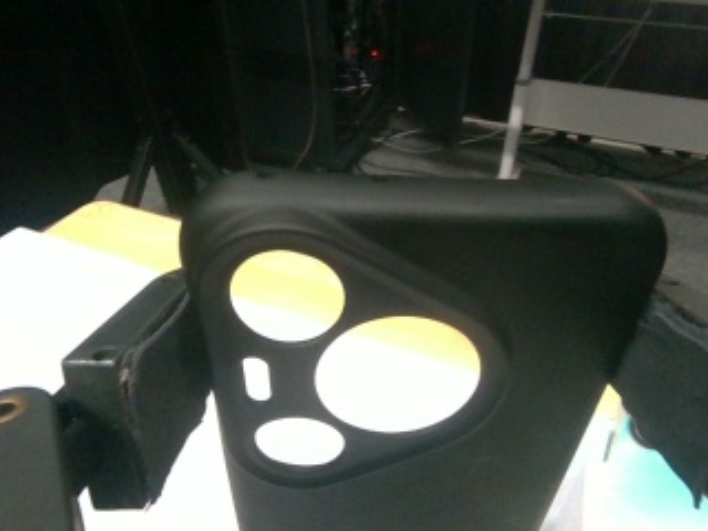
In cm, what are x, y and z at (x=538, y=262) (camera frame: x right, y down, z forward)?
(2.8, -0.1, 7.3)

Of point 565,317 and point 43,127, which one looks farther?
point 43,127

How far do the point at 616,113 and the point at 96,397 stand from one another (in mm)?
1645

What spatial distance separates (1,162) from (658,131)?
5.858 ft

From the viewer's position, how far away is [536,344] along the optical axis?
0.08 meters

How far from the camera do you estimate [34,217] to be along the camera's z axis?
4.301ft

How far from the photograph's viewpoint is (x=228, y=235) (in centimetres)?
7.1

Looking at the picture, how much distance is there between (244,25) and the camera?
1.34m

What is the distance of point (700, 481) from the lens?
6.9 cm

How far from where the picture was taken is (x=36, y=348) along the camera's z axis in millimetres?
395

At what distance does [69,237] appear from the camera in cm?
53.7

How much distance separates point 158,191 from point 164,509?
64.15 inches

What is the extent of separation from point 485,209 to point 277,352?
0.138ft

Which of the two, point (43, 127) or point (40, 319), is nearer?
point (40, 319)

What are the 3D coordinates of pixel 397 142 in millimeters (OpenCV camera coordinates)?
(182, -515, 2013)

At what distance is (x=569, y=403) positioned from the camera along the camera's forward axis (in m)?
0.09

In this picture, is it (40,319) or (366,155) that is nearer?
(40,319)
